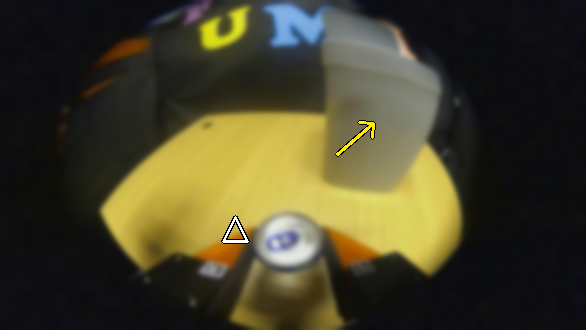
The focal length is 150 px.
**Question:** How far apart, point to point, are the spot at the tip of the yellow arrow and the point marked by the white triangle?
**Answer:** 288 mm

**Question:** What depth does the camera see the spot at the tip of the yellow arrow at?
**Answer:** 173 mm

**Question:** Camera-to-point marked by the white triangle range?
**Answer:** 218 mm

